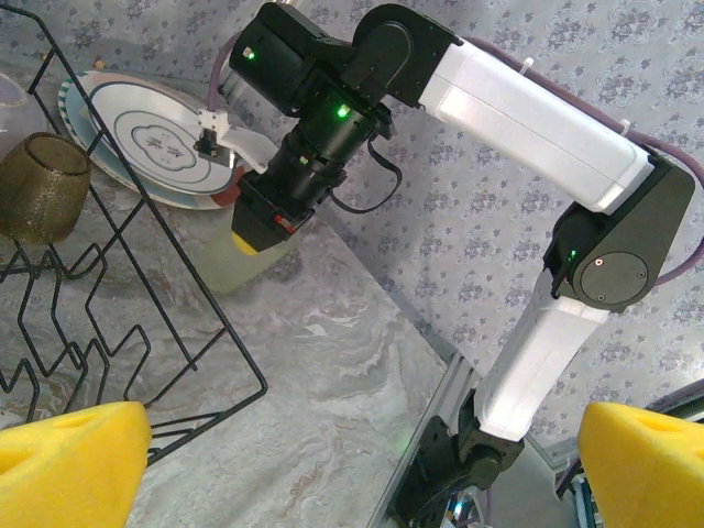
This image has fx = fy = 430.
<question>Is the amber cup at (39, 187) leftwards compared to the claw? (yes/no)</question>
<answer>yes</answer>
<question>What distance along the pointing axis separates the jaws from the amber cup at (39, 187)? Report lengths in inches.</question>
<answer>~10.6 in</answer>
